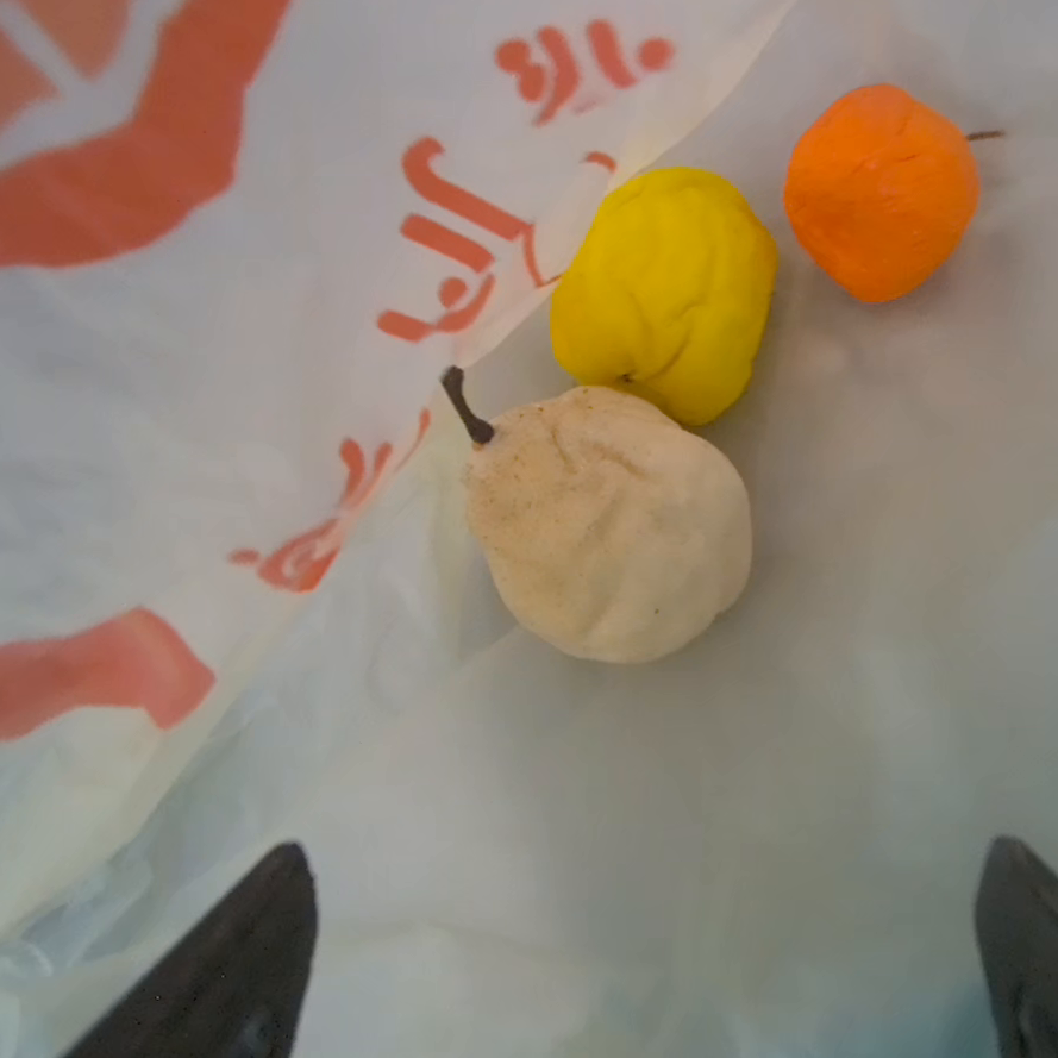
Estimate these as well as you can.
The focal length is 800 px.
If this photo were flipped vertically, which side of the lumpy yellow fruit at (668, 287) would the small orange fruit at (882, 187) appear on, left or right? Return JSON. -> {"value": "right"}
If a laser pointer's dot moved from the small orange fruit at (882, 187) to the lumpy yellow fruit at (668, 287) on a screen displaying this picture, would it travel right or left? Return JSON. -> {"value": "left"}
